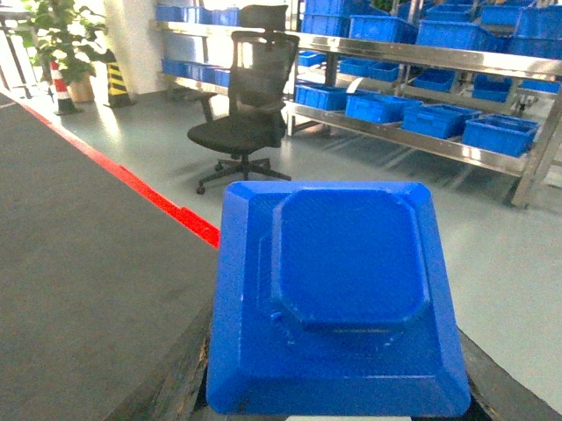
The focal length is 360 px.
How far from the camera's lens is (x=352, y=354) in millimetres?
63

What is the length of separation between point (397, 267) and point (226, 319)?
3.3cm

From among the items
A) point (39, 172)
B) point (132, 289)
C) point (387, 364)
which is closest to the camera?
point (387, 364)

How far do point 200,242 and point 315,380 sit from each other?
21.42 inches

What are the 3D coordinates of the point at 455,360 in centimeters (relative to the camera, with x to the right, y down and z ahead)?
(3.0, 2.5, 6.3)

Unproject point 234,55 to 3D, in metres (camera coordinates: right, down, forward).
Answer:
(-0.357, -1.066, 2.290)

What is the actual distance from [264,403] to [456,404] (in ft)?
0.11

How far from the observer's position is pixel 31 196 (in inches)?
27.79

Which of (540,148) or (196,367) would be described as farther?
(540,148)

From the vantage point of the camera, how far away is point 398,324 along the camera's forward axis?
0.198 ft

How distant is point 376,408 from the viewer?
2.51 inches

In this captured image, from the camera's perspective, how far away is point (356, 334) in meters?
0.06

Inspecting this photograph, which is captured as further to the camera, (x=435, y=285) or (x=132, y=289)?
(x=132, y=289)

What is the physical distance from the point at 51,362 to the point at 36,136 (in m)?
0.85

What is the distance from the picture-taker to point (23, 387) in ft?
1.17

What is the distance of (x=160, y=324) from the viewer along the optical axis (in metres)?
0.43

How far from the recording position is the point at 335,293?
0.203 ft

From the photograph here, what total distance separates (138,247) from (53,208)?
0.24 m

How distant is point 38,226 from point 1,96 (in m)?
1.05

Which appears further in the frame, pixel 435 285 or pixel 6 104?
pixel 6 104

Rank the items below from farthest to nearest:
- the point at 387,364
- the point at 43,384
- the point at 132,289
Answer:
the point at 132,289 → the point at 43,384 → the point at 387,364

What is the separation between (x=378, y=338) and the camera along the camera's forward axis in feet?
0.21

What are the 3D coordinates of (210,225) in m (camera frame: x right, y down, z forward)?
(-0.140, 0.011, 0.630)
